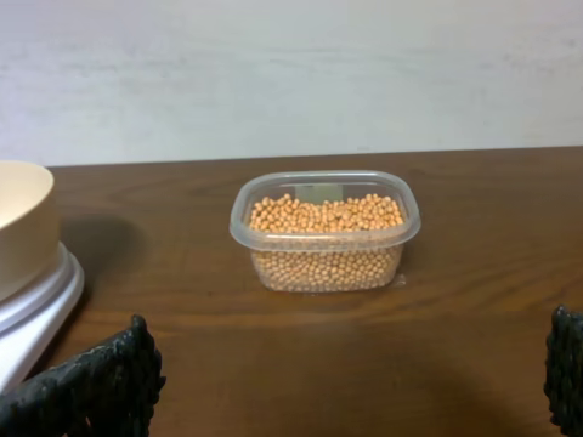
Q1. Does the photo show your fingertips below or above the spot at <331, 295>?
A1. below

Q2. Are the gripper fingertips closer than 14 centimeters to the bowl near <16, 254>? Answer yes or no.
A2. no

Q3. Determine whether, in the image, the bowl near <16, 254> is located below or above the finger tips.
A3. above

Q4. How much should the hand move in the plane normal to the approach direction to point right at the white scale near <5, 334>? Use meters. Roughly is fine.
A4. left: 0.24 meters, then down: 0.12 meters

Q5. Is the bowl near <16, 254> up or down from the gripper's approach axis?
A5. down

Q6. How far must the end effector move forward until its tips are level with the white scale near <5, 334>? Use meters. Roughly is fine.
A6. 0.15 meters

